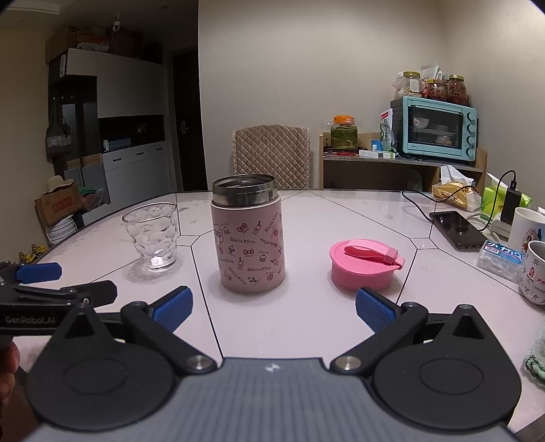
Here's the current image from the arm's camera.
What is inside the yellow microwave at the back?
The microwave-like appliance is blue, not yellow.
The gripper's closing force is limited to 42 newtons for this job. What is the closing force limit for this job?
The closing force limit is 42 newtons.
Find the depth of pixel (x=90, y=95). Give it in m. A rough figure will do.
1.7
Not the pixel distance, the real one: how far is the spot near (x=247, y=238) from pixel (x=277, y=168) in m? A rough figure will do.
1.1
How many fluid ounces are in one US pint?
There are 16 US fluid ounces in one US pint.
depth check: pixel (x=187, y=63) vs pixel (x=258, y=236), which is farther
pixel (x=187, y=63)
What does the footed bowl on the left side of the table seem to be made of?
It seems to be made of clear glass.
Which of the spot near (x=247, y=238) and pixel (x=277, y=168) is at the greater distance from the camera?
pixel (x=277, y=168)
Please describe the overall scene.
A robot gripper with dark pads reaches over a large white table with thin dark lines across it. A clear footed bowl, a ribbed pinkish canister with a dark top and a round pink container stand on the table, with more items along the right side. Behind it are a low wooden shelf with jars and an appliance, a plain wall and a dark doorway.
